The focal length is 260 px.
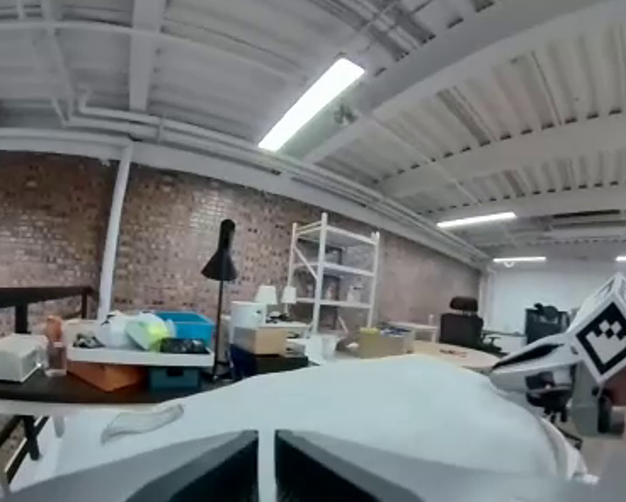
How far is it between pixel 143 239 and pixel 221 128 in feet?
5.193

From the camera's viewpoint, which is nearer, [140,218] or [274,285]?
[140,218]

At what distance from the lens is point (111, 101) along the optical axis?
6.903 ft

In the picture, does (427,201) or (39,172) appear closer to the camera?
(39,172)

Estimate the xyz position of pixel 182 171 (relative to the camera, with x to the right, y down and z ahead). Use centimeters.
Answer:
(-143.0, -96.6, 270.6)

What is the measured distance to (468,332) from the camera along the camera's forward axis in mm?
2759

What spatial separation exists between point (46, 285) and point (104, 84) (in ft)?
6.864

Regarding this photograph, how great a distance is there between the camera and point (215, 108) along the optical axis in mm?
2530

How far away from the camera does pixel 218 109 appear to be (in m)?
2.566

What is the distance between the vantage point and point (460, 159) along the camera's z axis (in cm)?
317.3

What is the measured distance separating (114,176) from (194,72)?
4.432ft

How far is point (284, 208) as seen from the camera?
136.42 inches

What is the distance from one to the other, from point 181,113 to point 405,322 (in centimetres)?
474.1

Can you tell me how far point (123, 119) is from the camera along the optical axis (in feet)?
6.700

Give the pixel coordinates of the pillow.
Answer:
(388, 404)

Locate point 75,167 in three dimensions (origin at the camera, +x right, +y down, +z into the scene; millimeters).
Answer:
(-2414, -1032, 2039)

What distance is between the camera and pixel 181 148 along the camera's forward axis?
271.2 cm
